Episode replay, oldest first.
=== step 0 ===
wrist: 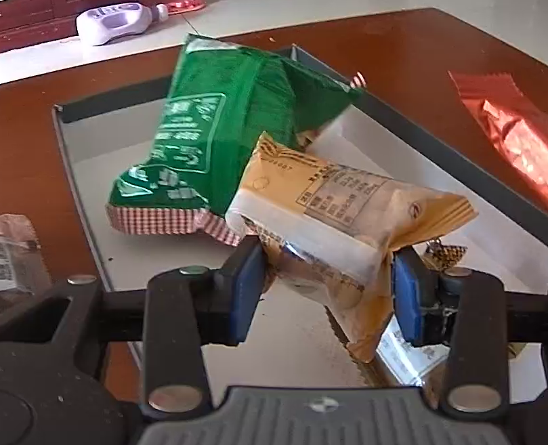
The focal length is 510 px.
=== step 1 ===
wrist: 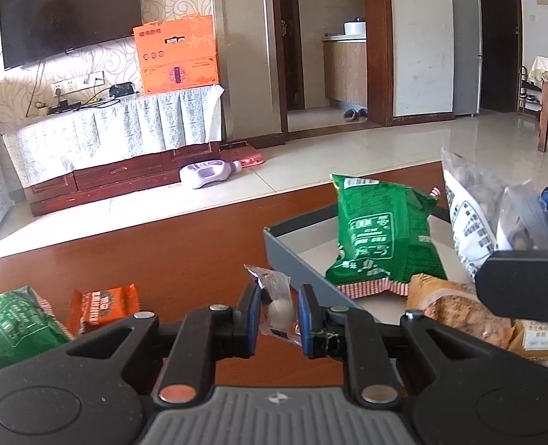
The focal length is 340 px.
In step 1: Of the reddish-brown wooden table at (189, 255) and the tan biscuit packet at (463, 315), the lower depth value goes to the tan biscuit packet.
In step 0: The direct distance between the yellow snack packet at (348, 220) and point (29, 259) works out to 0.157 m.
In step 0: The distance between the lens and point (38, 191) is 0.288 m.
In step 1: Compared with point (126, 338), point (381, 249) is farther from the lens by 0.165 m.
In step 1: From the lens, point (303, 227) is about 0.342 m away.
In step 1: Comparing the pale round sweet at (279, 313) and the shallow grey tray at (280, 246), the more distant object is the shallow grey tray.
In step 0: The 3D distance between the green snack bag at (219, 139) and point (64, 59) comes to 1.589 m.
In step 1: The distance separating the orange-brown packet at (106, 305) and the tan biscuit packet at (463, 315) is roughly 0.278 m.
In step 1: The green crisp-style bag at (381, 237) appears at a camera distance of 0.254 m.
